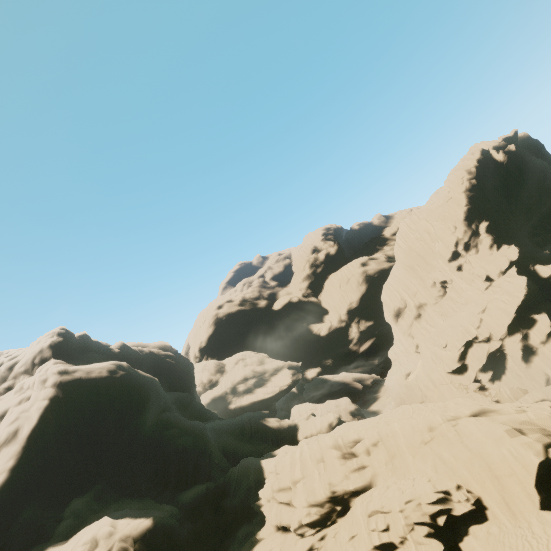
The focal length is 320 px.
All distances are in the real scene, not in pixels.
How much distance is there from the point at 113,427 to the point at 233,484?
13.8m

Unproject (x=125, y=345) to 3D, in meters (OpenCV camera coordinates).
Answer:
(-28.32, 13.15, 59.20)

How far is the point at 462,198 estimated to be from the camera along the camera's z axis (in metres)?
59.8

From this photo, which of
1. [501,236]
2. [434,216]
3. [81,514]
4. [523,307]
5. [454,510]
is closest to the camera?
[454,510]

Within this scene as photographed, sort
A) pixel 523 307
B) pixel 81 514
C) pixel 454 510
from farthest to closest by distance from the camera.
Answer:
pixel 523 307 → pixel 81 514 → pixel 454 510

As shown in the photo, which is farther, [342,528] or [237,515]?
[237,515]

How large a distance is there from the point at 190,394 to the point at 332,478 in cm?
4159

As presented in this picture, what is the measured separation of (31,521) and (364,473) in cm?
2541

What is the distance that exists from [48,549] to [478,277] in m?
66.3

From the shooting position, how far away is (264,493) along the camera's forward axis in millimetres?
24483

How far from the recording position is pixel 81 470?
30303 millimetres

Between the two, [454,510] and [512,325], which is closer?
[454,510]

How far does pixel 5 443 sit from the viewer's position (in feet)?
95.5

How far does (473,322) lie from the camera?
5443 cm

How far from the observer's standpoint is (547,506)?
1530cm

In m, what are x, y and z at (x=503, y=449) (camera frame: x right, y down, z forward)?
(12.01, 9.20, 17.69)

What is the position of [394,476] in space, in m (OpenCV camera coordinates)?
(7.70, 13.11, 21.53)

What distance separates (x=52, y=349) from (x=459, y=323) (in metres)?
65.1

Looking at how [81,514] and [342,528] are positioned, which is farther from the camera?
[81,514]

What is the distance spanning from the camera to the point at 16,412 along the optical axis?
32.0 meters

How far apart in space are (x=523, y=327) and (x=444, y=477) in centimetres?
4006

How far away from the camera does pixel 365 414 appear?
7190cm

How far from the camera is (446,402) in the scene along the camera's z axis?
34708 mm
